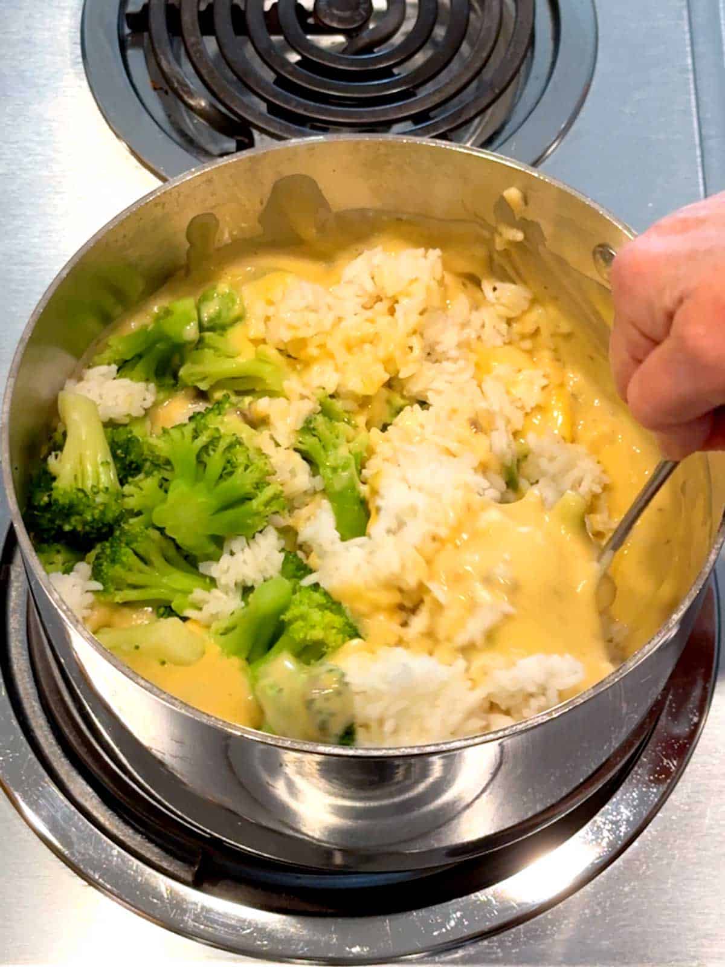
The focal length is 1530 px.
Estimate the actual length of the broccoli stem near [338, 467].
Approximately 1.8 in.
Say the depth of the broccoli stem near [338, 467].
Approximately 19.6 in.
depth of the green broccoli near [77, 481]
Approximately 19.0 in.
